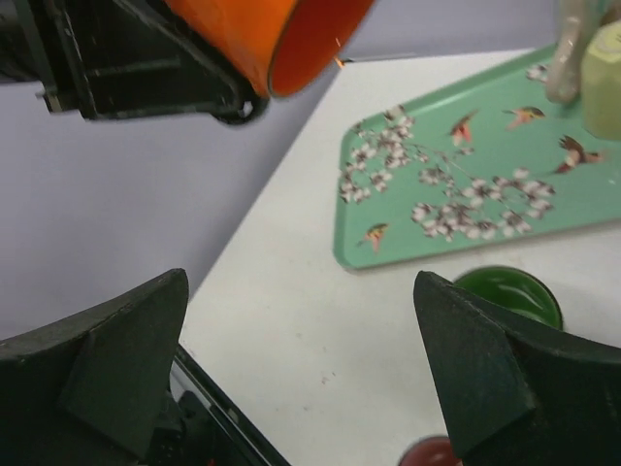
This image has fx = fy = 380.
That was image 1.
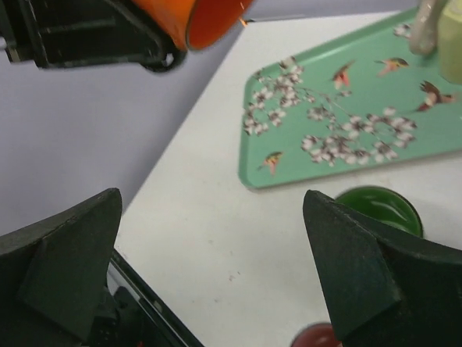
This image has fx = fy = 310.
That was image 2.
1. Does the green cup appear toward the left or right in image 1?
right
